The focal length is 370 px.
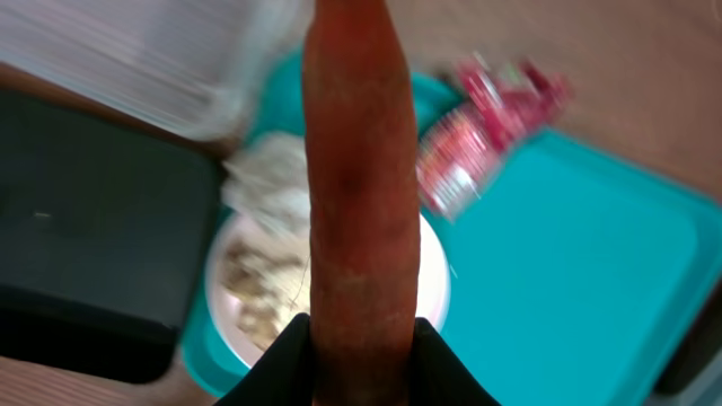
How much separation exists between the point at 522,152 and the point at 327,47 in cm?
26.2

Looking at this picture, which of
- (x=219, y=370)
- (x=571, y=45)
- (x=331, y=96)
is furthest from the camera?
(x=219, y=370)

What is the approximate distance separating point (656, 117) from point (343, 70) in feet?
1.116

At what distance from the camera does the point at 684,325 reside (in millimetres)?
329

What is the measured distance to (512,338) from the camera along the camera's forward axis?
0.332m

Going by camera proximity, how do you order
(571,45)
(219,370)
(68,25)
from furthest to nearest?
(219,370)
(571,45)
(68,25)

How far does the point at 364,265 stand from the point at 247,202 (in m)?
0.178

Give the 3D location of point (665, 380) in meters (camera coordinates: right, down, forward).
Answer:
(0.292, 0.170, 0.349)

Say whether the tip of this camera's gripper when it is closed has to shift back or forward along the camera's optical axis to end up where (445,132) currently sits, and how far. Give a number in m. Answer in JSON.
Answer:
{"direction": "forward", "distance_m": 0.166}

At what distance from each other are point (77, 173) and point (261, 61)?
6.36 inches

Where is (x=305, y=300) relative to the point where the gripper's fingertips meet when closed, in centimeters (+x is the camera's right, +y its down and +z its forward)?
(-4.5, 4.3, 19.8)

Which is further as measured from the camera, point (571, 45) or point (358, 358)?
point (571, 45)

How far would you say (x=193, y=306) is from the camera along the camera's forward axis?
297 mm

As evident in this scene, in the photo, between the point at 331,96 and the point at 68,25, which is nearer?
the point at 331,96

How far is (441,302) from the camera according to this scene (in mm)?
302

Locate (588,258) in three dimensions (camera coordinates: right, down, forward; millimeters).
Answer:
(199, 48, 320)

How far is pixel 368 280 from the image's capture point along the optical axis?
75 millimetres

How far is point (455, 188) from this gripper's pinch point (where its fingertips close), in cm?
20.5

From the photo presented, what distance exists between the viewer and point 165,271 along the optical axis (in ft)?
0.960

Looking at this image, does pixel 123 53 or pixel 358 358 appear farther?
pixel 123 53

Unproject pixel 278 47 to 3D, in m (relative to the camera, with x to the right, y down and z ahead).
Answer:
(-0.060, -0.111, 0.259)

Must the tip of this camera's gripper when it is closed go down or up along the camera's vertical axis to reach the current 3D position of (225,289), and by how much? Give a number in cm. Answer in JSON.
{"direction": "down", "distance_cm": 3.3}

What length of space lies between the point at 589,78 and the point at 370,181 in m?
0.296

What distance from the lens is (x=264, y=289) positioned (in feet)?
0.948

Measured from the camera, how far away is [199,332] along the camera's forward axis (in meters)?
0.302

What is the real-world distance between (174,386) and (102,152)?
0.206 metres

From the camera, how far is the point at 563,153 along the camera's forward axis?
11.64 inches
